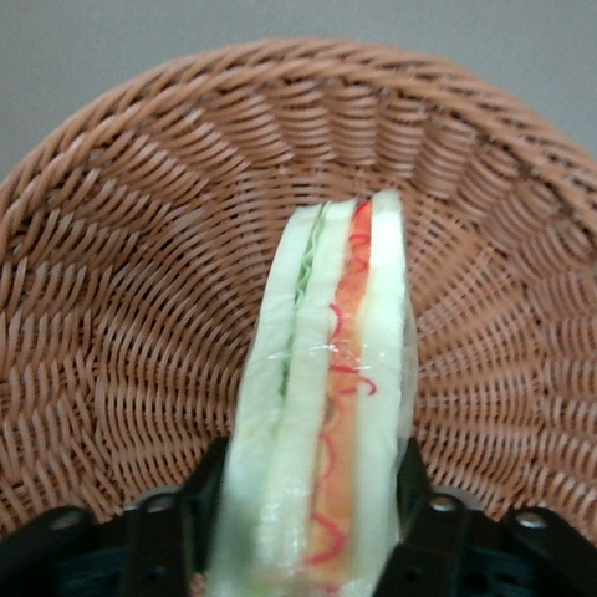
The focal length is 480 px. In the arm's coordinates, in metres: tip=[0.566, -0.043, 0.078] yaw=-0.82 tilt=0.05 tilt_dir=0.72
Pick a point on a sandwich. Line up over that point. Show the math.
Sandwich: at (326, 411)
Going straight down, the gripper lands at: (318, 459)
Error right in the image ~ 0.004 m
Error up in the image ~ 0.021 m
Image right, in the arm's axes = (cos(yaw), sin(yaw)) = (cos(-0.82), sin(-0.82)) = (0.682, -0.731)
Image up, in the arm's axes = (-sin(yaw), cos(yaw)) = (0.731, 0.682)
Move = error right * image right + error up * image up = 0.004 * (0.682, -0.731) + 0.021 * (0.731, 0.682) = (0.018, 0.011) m
Target = tip + move = (0.566, -0.043) + (0.018, 0.011) = (0.584, -0.032) m
Length of the move = sqrt(0.018**2 + 0.011**2) = 0.021 m
Lined up already (within 0.02 m)? 0.021 >= 0.02, so no
